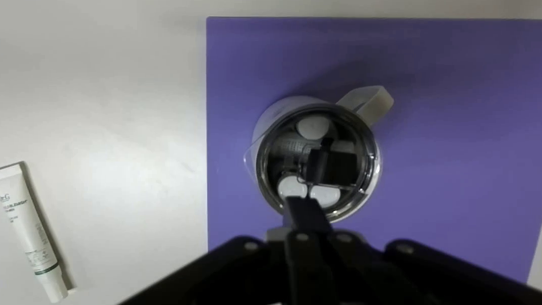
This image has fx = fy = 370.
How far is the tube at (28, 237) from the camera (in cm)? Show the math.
True size ≈ 14.3 cm
Edge pixels: (2, 167), (54, 302)
Size in the image = √((54 - 2)² + (302 - 167)²) = 145 px
Depth = focal length · true size / size in the image = 370 · 14.3 / 145 = 36.5 cm
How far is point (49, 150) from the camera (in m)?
0.352
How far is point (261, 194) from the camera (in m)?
0.258
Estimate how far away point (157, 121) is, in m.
0.343
